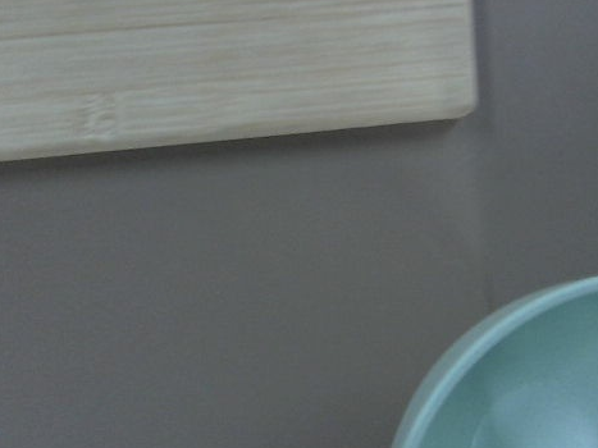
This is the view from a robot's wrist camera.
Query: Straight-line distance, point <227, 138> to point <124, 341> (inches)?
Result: 3.6
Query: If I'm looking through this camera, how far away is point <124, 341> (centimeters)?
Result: 24.3
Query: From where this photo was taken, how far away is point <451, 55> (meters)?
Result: 0.228
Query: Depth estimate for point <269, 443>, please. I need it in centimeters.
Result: 24.4
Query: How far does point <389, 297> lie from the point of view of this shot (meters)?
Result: 0.245
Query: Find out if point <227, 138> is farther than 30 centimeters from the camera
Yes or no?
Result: No
